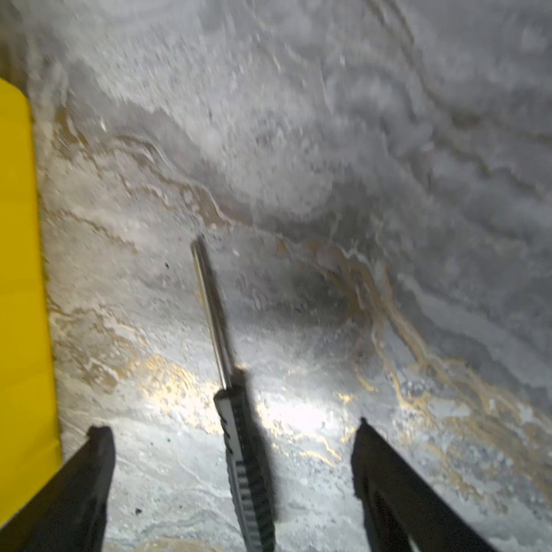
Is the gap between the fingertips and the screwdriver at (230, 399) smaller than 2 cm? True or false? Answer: false
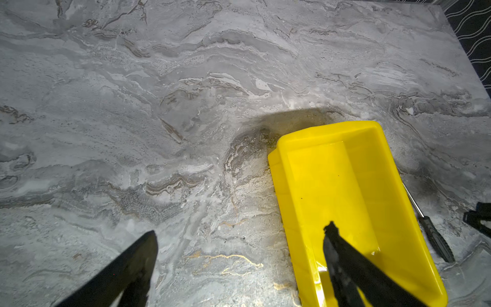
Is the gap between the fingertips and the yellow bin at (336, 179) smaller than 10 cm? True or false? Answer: false
